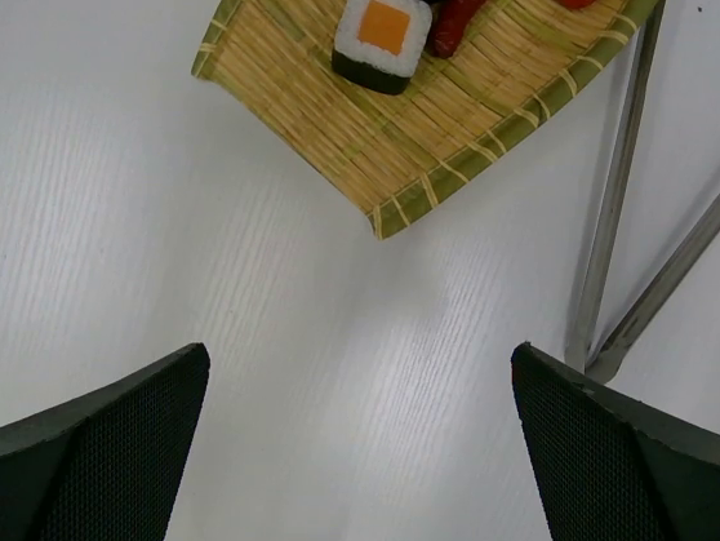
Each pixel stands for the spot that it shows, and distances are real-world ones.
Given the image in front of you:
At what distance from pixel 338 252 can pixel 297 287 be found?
30 mm

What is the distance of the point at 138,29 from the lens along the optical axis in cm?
27.0

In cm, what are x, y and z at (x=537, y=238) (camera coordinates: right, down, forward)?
(9.8, -1.8, 27.7)

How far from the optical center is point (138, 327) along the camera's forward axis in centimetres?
28.7

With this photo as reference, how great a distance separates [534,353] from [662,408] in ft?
0.671

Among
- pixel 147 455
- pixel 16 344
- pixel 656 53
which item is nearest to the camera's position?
pixel 147 455

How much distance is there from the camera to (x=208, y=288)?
11.19 inches

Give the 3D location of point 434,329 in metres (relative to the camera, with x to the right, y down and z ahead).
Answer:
(0.042, 0.033, 0.284)

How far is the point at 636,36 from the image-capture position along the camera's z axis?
26.5 cm

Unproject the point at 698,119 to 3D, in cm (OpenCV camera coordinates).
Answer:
(18.3, -8.1, 26.9)

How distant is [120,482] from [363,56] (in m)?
0.201

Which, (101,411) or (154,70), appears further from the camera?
(154,70)

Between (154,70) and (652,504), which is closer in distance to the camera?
(652,504)

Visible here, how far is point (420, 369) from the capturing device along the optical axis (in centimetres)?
28.6

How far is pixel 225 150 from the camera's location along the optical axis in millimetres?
276

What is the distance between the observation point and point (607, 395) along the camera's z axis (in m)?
0.103

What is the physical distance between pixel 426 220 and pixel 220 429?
16.9 cm

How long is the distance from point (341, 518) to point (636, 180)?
0.842 ft

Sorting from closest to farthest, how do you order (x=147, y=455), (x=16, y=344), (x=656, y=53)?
(x=147, y=455)
(x=656, y=53)
(x=16, y=344)

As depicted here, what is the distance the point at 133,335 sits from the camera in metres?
0.288

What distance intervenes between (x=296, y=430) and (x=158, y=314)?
103 mm

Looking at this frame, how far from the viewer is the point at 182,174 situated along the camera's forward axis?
278 mm

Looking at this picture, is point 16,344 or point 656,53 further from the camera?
point 16,344
